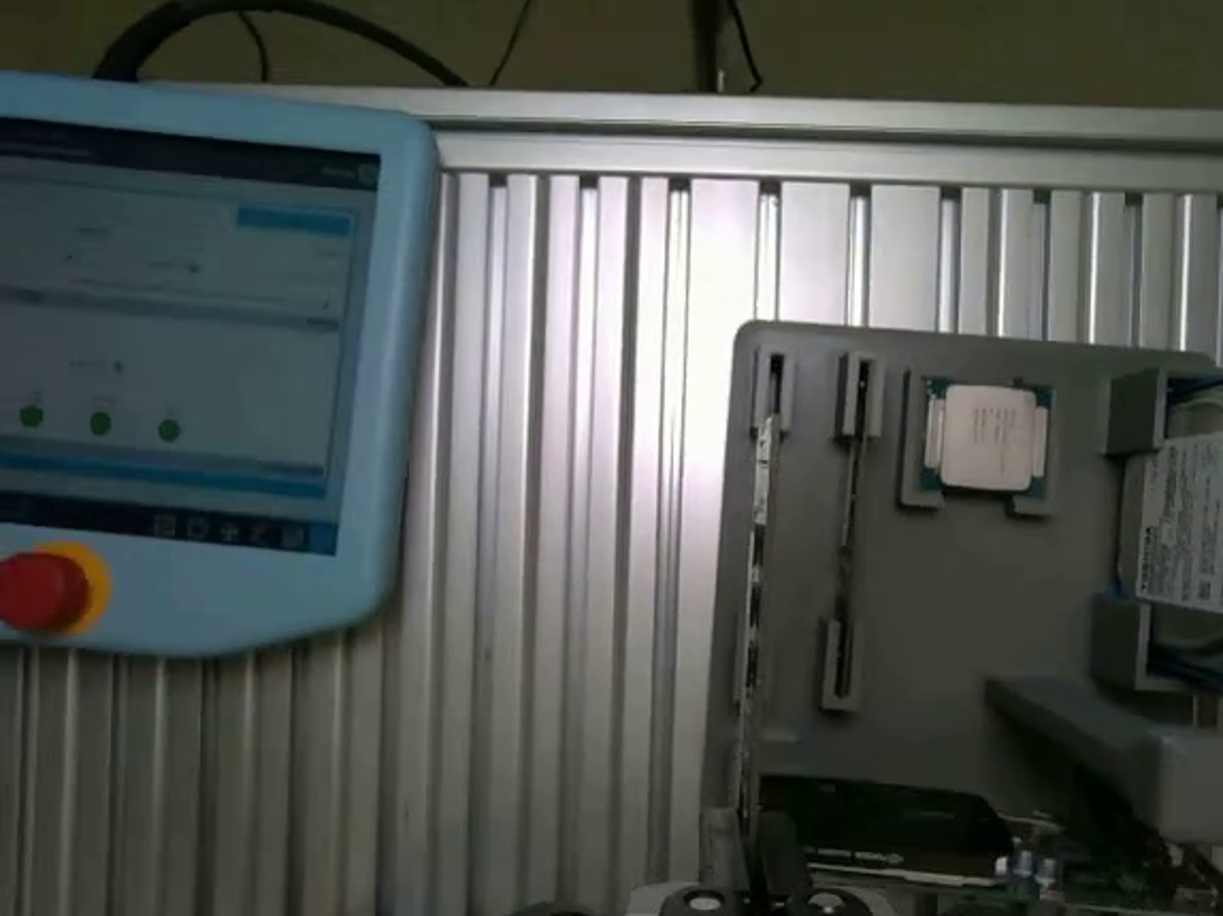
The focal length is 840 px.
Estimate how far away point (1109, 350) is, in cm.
35.8
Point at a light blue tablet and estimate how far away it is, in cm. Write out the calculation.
Pixel: (216, 254)
Edges: (171, 656), (221, 93)
Span in pixels = sqrt((221 - 171)^2 + (656 - 93)^2) = 565 px
Physical span: about 22.9 cm
Distance = focal length * physical span / span in pixels = 840 * 22.9 / 565 = 34.0 cm
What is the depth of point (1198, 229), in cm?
36.5
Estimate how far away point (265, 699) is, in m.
0.37
